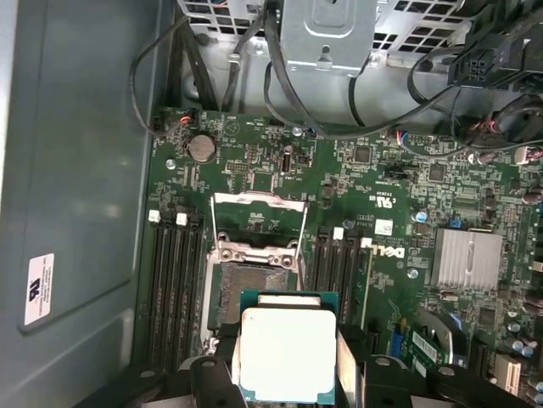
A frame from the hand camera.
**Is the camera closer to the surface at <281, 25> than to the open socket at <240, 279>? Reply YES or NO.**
YES

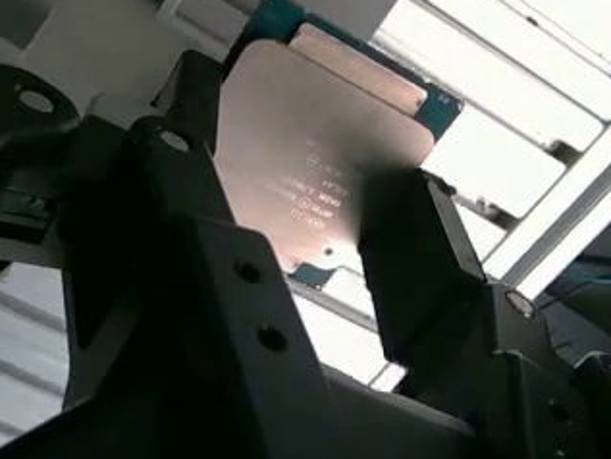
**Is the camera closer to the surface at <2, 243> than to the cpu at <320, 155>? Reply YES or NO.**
YES

